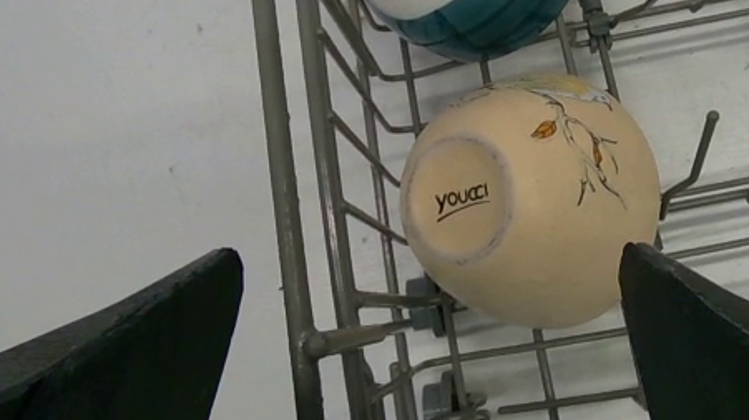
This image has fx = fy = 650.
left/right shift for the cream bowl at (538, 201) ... 3 cm right
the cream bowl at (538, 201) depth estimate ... 22 cm
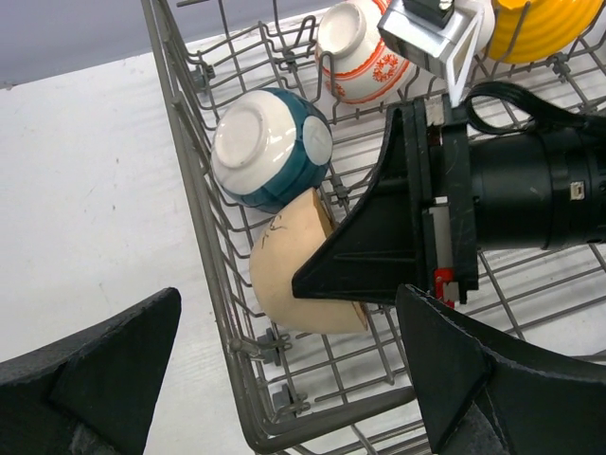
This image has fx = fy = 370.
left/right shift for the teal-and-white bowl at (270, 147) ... 2 cm left
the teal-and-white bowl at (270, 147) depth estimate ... 29 cm
